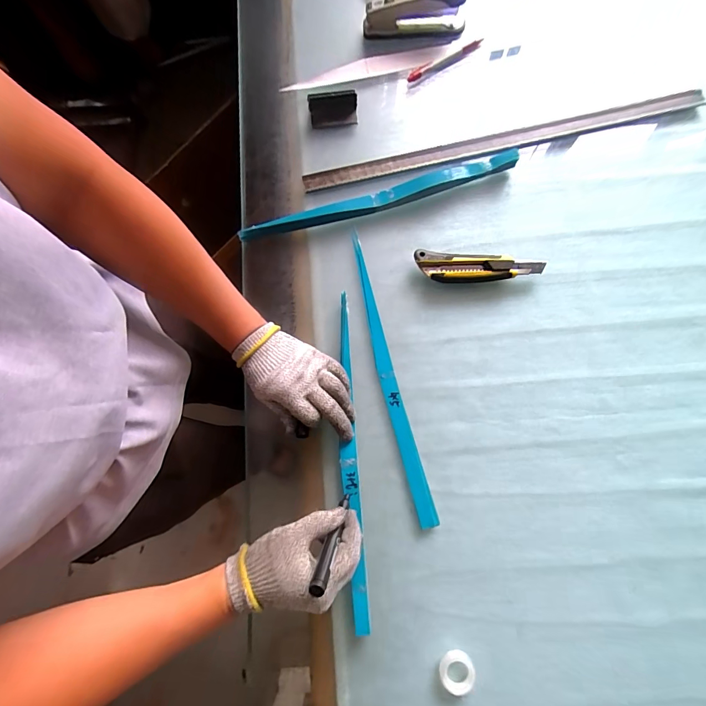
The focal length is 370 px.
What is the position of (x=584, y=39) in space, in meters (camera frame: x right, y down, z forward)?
(0.464, -0.626, 0.740)

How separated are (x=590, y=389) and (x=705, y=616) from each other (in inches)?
10.77

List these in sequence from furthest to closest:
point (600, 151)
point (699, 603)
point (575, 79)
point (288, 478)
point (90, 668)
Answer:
1. point (288, 478)
2. point (575, 79)
3. point (600, 151)
4. point (699, 603)
5. point (90, 668)

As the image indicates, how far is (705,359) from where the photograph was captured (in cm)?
45.9

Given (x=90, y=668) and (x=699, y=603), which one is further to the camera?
(x=699, y=603)

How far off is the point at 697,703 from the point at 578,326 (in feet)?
1.41

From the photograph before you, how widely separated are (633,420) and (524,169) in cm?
35.5

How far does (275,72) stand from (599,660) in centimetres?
85.6

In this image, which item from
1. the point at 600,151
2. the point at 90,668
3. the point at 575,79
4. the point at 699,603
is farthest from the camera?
the point at 575,79

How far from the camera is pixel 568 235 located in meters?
0.50

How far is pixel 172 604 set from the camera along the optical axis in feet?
1.04

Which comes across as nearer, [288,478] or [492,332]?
[492,332]

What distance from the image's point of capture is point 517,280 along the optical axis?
0.48m

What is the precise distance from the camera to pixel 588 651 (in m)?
0.40

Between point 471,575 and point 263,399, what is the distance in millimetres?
315

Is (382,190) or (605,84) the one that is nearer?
(382,190)

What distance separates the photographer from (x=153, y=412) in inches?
15.17

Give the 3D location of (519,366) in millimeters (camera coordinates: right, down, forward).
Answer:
(213, 18, 466)

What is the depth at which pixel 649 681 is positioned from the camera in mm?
391

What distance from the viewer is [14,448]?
0.685ft

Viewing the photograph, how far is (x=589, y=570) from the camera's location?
16.39 inches

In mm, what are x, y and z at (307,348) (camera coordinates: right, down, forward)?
(-53, -5, 434)

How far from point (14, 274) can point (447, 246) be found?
436 millimetres
